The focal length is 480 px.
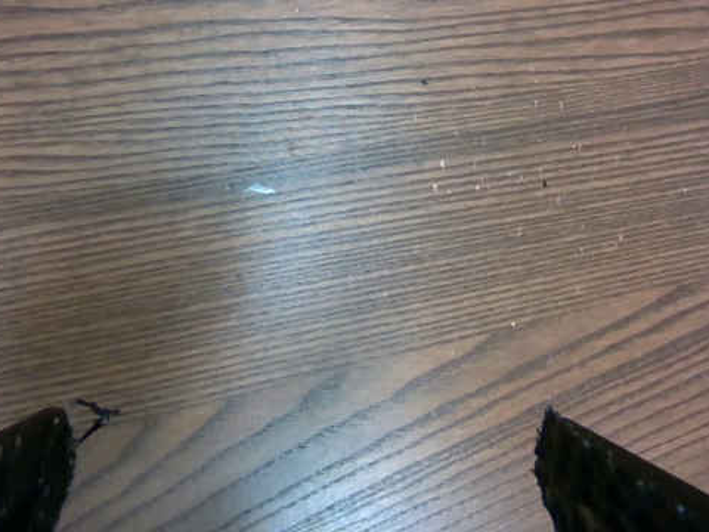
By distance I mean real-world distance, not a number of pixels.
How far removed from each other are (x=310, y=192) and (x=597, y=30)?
0.155 meters

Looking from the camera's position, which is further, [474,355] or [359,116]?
[474,355]

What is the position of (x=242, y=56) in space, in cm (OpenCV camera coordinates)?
(-4.5, -8.3, 18.7)

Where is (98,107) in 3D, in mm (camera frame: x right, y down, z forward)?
(-97, -60, 173)

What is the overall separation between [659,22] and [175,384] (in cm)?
27.6

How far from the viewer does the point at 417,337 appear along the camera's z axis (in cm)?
21.5

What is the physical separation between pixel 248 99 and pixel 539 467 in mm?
161

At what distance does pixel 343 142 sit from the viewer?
0.658ft

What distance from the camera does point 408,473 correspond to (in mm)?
218

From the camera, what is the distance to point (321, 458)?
206mm

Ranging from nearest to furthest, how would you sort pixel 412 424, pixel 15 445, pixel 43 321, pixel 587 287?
pixel 15 445 → pixel 43 321 → pixel 412 424 → pixel 587 287

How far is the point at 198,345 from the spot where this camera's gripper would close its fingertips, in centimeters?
10.8

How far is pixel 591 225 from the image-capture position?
9.31 inches

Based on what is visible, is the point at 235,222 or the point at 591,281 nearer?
the point at 235,222

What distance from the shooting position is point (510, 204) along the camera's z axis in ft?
0.735

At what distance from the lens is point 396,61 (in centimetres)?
20.5

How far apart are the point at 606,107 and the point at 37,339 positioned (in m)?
0.267

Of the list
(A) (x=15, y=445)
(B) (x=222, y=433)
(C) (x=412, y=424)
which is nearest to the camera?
(A) (x=15, y=445)

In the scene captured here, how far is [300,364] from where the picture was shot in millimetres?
201

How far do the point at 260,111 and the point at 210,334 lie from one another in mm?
92

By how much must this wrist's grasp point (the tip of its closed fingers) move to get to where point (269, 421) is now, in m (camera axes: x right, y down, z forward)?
(-0.026, 0.032, 0.104)

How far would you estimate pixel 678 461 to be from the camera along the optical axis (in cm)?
26.0

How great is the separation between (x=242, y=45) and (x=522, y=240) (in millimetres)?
148

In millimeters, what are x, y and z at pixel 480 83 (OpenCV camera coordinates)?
(55, -80, 216)

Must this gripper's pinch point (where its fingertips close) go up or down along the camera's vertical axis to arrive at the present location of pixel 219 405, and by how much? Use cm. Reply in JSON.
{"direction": "down", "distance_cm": 2.4}

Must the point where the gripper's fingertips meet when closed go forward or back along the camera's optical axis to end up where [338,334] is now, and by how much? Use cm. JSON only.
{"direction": "forward", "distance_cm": 11.0}

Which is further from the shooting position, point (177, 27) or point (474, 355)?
point (474, 355)
